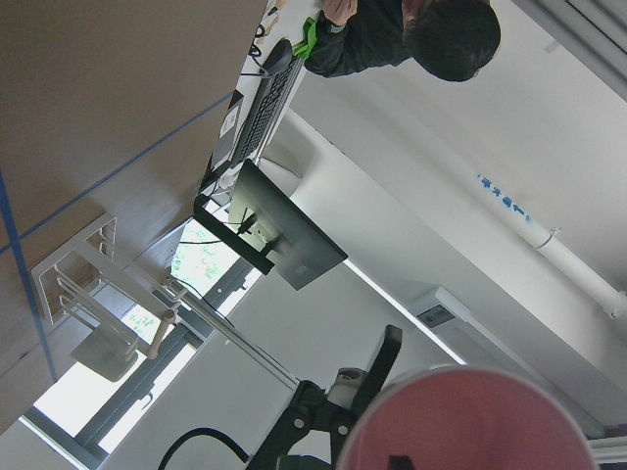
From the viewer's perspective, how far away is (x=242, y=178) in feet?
3.520

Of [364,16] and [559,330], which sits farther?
[559,330]

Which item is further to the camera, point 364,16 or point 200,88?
point 364,16

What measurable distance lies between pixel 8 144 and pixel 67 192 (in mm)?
146

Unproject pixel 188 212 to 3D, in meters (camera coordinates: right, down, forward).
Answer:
(-0.289, -0.057, 1.049)

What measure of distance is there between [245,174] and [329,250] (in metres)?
0.260

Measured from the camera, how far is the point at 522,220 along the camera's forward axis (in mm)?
2439

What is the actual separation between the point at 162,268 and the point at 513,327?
2058 mm

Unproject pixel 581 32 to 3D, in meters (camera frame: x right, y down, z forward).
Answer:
(0.251, -0.193, 0.425)

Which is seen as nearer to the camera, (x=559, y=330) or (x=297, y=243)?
(x=297, y=243)

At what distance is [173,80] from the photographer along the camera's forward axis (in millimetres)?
550

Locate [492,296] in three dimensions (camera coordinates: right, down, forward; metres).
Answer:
(0.967, 0.318, 2.471)

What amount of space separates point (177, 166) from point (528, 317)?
7.285 feet

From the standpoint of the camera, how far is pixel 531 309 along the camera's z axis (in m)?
2.402

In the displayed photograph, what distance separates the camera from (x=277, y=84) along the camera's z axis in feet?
4.072

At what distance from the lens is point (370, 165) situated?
2.400 metres

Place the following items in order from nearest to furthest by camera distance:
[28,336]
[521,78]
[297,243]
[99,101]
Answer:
[99,101]
[28,336]
[297,243]
[521,78]

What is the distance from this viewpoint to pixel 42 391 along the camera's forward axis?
1092 millimetres

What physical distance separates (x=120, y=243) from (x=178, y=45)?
1.394 ft

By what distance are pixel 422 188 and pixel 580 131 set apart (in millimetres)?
845

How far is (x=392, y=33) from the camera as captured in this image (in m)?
1.282

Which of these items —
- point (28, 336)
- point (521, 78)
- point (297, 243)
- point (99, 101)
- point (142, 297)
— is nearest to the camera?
point (99, 101)

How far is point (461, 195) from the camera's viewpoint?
2544mm
